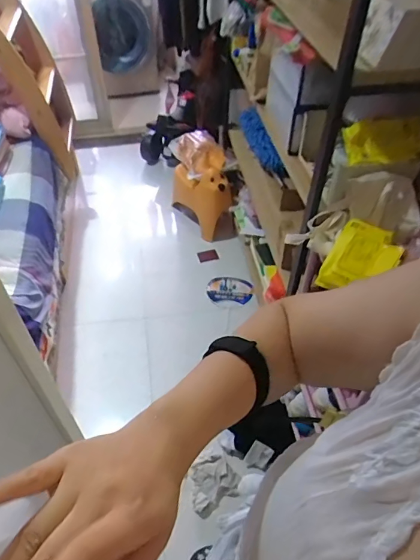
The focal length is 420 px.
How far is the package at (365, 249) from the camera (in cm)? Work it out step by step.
Edge pixels: (361, 220), (326, 289)
Actual size ≈ 18.0 cm
Size in the image = √((361 - 326)² + (289 - 220)²) = 77 px
Distance = focal length × actual size / size in the image = 420 × 18.0 / 77 = 98.2 cm
